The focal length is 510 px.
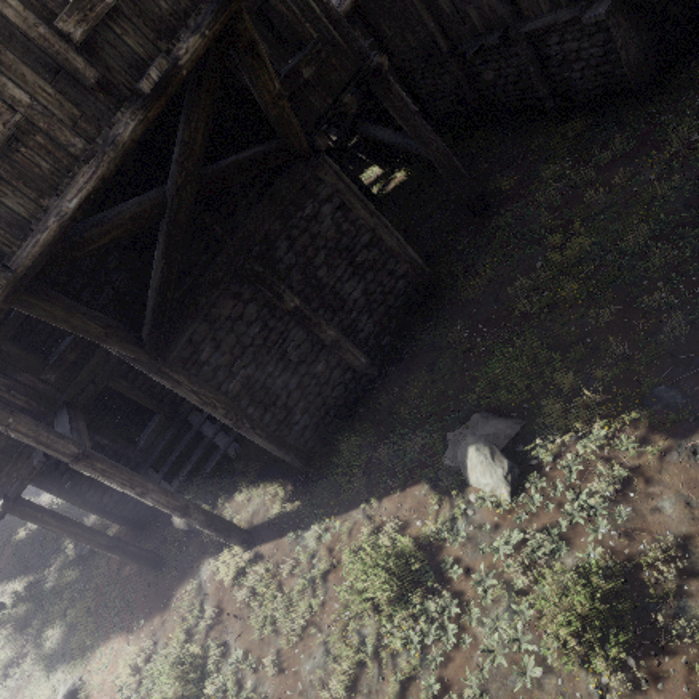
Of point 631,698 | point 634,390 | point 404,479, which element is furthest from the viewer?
point 404,479

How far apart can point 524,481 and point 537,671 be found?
2529 millimetres

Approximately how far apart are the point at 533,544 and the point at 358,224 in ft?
22.6

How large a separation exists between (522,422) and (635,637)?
3427 mm

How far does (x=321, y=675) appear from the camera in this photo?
8.19m

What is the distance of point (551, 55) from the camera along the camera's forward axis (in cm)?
1247

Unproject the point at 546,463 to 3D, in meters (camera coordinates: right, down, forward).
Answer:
(2.96, 1.74, 7.65)

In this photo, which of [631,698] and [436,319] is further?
[436,319]

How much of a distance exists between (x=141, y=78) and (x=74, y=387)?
7354mm

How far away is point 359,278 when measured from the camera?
11106 millimetres

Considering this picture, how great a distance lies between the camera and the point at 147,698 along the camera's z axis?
9.72m

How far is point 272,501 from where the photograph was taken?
11912 millimetres

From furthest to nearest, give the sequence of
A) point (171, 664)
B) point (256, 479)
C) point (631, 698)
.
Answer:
point (256, 479)
point (171, 664)
point (631, 698)

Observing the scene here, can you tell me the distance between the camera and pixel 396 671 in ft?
24.1

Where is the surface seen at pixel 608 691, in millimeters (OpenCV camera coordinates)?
(2861, 3792, 5484)

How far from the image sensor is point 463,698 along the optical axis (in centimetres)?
645

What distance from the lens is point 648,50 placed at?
10.9 metres

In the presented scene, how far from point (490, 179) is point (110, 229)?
30.6 ft

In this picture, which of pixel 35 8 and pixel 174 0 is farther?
pixel 174 0

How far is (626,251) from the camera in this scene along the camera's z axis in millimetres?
9110

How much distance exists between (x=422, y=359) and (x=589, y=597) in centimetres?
577

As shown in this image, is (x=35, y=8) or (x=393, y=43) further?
(x=393, y=43)

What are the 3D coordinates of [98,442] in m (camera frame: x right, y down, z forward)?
(-7.02, 2.63, 13.97)
